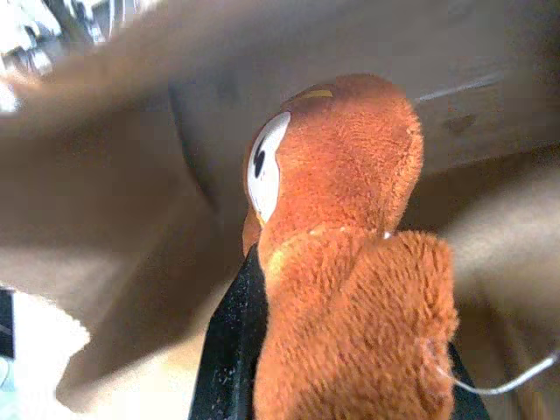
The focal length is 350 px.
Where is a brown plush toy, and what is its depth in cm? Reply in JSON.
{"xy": [362, 317], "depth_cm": 5.4}
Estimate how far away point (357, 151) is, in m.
0.073
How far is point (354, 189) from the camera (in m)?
0.065
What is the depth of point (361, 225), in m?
0.060
